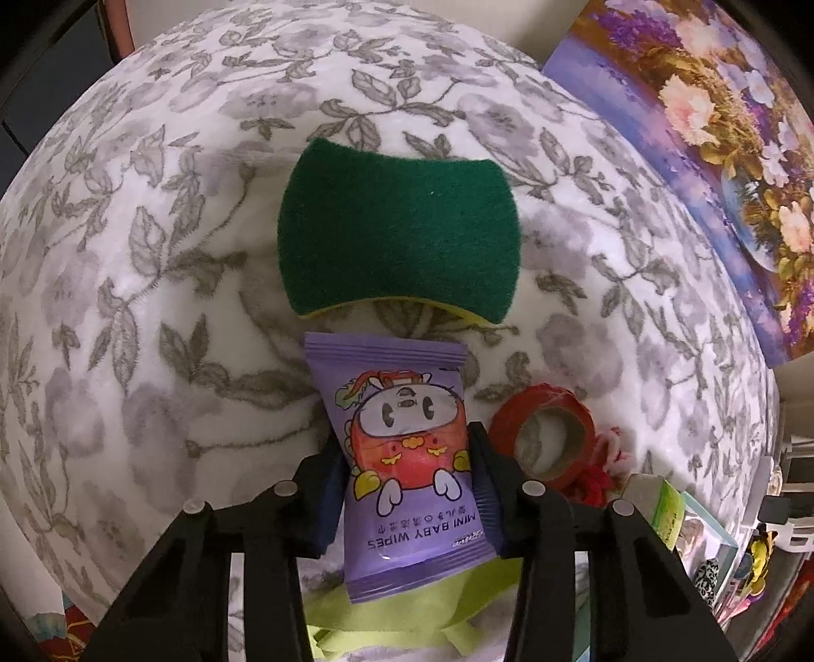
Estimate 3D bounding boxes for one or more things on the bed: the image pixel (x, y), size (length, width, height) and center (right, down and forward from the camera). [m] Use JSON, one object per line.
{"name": "green sponge", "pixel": [354, 225], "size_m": [0.097, 0.069, 0.040], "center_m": [-0.003, -0.039, 0.130]}

